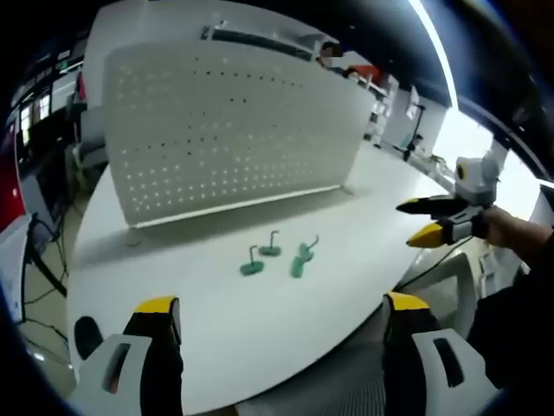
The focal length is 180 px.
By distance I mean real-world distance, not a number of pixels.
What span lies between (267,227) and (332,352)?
0.297 metres

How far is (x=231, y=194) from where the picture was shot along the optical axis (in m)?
0.430

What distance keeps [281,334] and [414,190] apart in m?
1.110

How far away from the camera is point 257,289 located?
294 mm

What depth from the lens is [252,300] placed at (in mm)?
276

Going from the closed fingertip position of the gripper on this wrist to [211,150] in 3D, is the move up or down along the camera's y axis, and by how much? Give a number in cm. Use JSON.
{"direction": "up", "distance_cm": 17.2}

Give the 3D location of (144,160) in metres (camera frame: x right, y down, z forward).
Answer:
(-0.248, -0.094, 0.264)

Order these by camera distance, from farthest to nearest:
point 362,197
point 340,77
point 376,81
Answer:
point 376,81
point 362,197
point 340,77

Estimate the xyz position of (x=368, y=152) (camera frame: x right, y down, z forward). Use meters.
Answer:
(0.734, -0.488, 1.347)

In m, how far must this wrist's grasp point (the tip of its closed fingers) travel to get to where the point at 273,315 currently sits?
0.177

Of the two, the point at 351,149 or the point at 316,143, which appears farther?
the point at 351,149

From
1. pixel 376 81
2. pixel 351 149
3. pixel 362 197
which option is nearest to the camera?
pixel 351 149

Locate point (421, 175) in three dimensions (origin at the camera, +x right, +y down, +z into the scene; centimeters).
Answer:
(136.7, -35.0, 135.6)

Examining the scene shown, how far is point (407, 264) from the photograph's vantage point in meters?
0.396

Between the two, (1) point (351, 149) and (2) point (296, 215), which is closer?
(2) point (296, 215)

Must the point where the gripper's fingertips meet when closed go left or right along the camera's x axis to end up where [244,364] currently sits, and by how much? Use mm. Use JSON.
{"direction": "left", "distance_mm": 46}

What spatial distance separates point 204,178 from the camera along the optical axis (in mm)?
363

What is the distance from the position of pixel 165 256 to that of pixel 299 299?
260 millimetres

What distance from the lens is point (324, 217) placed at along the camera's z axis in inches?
19.60

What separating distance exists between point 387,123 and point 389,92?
0.932 metres

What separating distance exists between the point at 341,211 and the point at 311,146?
0.215 m

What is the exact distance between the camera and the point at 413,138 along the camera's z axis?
174.5 centimetres

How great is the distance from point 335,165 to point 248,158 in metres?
0.322

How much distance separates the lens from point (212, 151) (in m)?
0.336

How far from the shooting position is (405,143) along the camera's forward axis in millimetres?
1833

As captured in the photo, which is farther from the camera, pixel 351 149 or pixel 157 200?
pixel 351 149

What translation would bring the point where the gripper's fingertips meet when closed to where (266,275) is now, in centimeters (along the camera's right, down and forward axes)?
(-2.2, 6.4, 19.7)
